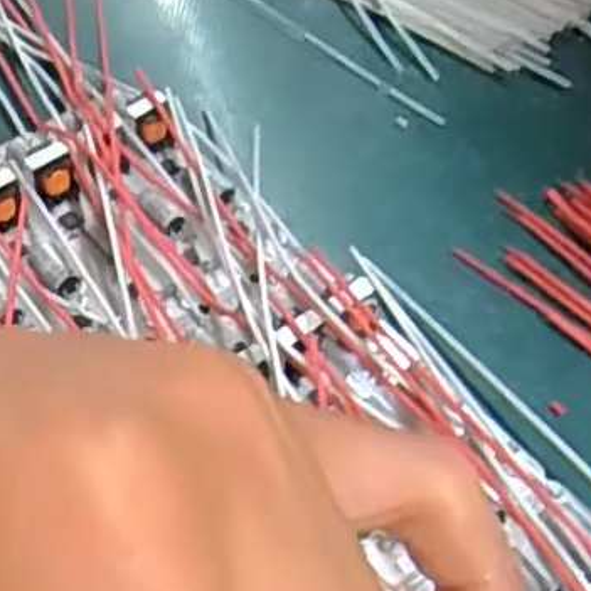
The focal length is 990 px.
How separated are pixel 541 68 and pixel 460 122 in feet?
0.092

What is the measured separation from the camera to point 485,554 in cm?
13.4

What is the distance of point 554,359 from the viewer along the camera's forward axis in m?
0.223

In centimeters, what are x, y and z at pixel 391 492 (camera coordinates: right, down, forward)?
(1.3, 2.7, 13.4)

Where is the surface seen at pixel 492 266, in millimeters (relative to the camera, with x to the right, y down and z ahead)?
(44, -6, 236)

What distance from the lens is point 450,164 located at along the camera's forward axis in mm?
255

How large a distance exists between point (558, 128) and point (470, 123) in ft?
0.071

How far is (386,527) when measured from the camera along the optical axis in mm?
136

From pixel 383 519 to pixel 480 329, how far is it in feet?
0.316

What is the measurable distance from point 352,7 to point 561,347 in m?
0.123

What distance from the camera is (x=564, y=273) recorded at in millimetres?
234

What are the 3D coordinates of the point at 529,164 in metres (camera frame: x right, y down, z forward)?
(0.057, -0.032, 0.255)

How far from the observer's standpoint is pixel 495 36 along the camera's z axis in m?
0.276

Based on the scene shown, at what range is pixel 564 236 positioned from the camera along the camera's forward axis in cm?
24.0

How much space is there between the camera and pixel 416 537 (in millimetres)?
136

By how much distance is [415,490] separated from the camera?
0.439 ft
